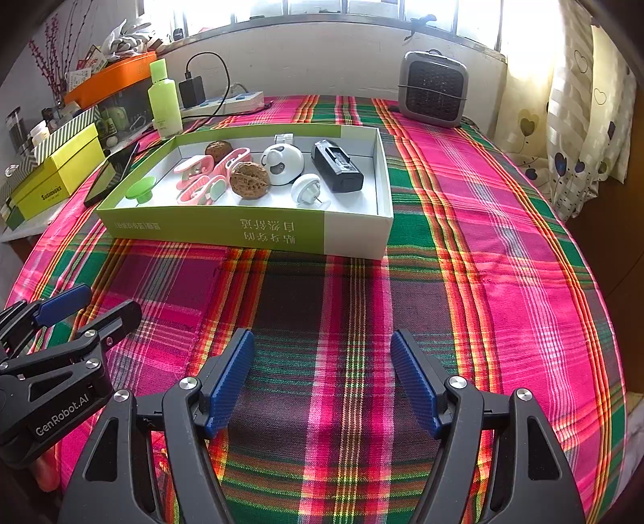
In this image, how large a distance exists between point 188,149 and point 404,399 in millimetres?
323

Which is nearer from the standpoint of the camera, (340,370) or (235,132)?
(340,370)

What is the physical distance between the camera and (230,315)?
13.1 cm

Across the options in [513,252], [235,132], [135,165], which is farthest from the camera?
[135,165]

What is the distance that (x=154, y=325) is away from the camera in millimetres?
126

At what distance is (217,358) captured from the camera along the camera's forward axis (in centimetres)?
8.6

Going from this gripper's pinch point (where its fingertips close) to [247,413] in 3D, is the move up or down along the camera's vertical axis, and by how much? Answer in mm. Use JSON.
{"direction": "down", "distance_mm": 30}

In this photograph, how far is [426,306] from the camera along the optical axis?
0.133 metres

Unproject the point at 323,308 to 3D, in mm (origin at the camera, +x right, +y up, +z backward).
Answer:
(2, -20, -134)

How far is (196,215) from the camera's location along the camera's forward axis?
0.457ft

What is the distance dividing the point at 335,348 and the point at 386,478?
2.80 inches

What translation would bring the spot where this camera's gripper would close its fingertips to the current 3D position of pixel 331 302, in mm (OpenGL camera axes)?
(5, 19, -7)

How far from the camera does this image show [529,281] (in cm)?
14.1

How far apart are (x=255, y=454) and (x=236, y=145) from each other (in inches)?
10.94

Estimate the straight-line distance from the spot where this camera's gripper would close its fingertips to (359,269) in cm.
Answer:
4.8

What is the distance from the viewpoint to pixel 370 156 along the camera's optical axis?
23.7 centimetres

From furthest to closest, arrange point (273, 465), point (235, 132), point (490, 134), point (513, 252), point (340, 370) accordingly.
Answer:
point (490, 134), point (235, 132), point (513, 252), point (340, 370), point (273, 465)

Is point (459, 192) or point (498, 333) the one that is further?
point (459, 192)

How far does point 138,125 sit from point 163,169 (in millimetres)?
447

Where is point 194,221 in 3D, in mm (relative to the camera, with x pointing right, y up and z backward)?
(-81, 32, -144)

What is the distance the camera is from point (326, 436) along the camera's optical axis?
0.093 meters

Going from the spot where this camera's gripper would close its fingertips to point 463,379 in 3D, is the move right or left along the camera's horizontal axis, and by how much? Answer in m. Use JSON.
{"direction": "right", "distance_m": 0.049}

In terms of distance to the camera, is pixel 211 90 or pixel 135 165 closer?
pixel 135 165

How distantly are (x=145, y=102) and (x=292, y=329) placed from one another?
72.7 centimetres

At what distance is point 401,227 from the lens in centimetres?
17.3

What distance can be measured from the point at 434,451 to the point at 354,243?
123mm

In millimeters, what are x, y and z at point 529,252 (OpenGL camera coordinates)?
(185, 16, -159)
